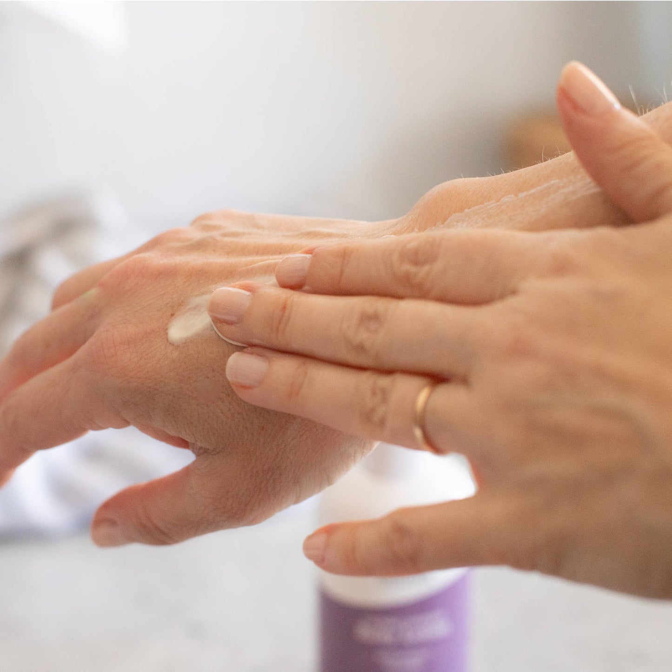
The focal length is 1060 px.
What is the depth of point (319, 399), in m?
0.307
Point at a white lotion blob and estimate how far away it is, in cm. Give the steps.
Location: (196, 320)
Edges: (167, 333), (276, 283)
Size in the image = √((276 − 167)² + (333 − 283)²) = 120 px
Actual size ≈ 4.1 cm
Depth = focal length × actual size / size in the image = 1060 × 4.1 / 120 = 36.2 cm
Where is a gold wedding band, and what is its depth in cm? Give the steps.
Location: (421, 418)
Edges: (422, 449), (425, 385)
Size in the image = √((425 − 422)² + (449 − 385)²) = 64 px
Actual size ≈ 1.7 cm
Depth = focal length × actual size / size in the image = 1060 × 1.7 / 64 = 28.2 cm
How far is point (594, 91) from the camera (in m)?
0.287
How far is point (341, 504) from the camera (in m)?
0.409
